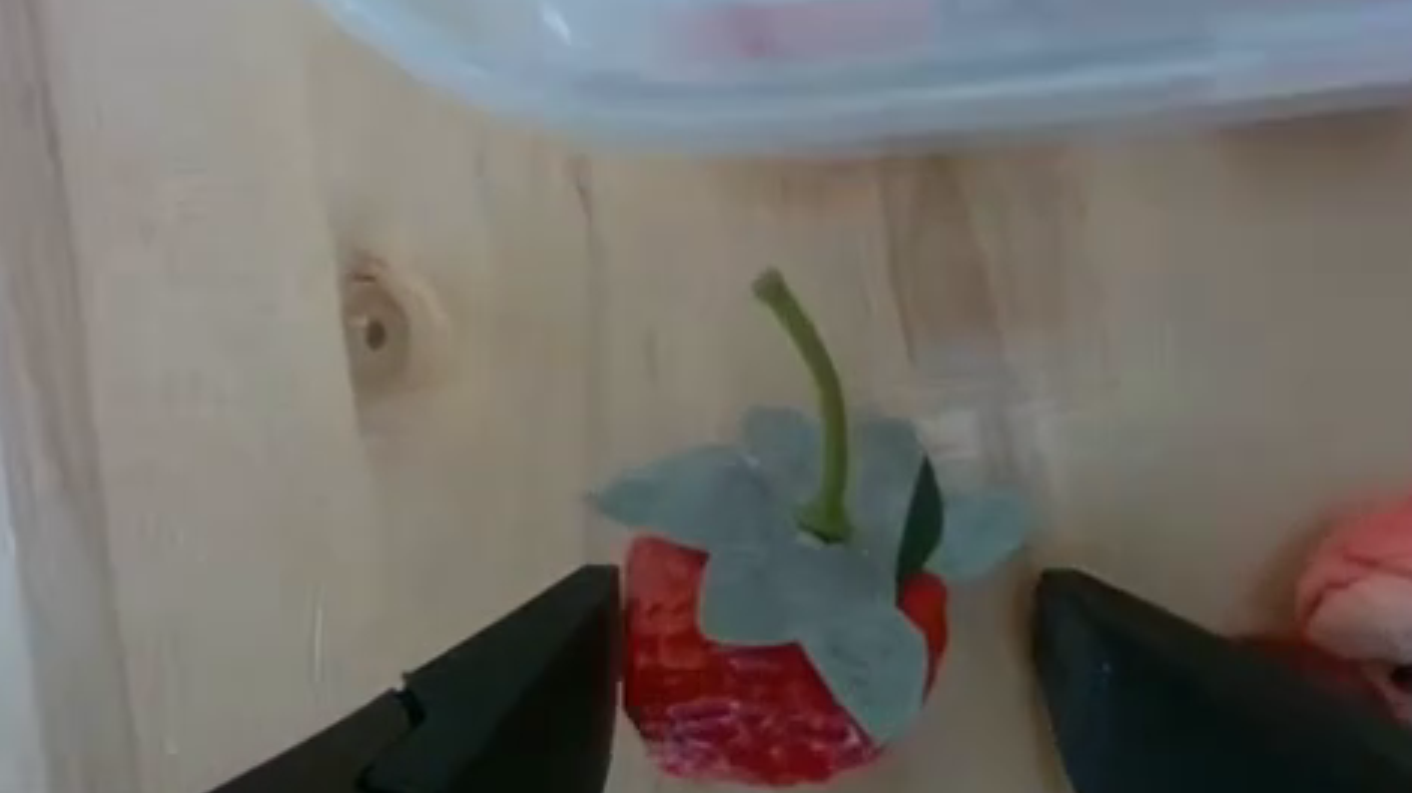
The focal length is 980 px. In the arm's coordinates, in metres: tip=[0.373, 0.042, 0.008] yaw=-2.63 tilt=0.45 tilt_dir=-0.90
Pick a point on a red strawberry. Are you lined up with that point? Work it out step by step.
Red strawberry: pixel (782, 653)
Where the gripper would land: (834, 612)
Gap right in the image ≈ -0.005 m
Gap up in the image ≈ -0.002 m
Image right, in the arm's axes = (cos(yaw), sin(yaw)) = (cos(-2.63), sin(-2.63)) = (-0.872, -0.490)
Image up, in the arm's axes = (-sin(yaw), cos(yaw)) = (0.490, -0.872)
Move = gap right × image right + gap up × image up = -0.005 × (-0.872, -0.490) + (-0.002) × (0.490, -0.872) = (0.003, 0.004) m
Target = tip + move = (0.373, 0.042) + (0.003, 0.004) = (0.376, 0.046) m
Distance to move = √(0.003² + 0.004²) = 0.005 m
Lined up (within 0.02 m)? 0.005 < 0.02, so yes
